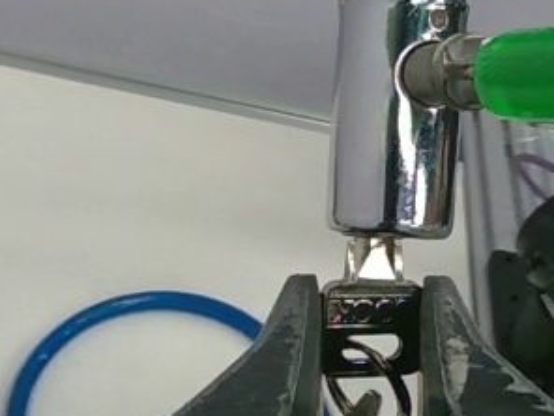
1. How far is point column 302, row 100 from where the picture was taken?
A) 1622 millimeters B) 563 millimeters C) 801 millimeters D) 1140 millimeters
C) 801 millimeters
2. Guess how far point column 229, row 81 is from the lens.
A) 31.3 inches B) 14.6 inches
A) 31.3 inches
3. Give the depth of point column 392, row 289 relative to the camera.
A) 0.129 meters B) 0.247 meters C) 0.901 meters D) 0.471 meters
A) 0.129 meters
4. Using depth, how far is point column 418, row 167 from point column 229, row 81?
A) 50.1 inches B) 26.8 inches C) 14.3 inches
B) 26.8 inches
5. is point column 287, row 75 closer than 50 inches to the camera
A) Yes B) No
A) Yes
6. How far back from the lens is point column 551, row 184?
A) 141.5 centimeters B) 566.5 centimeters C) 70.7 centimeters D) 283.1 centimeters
C) 70.7 centimeters
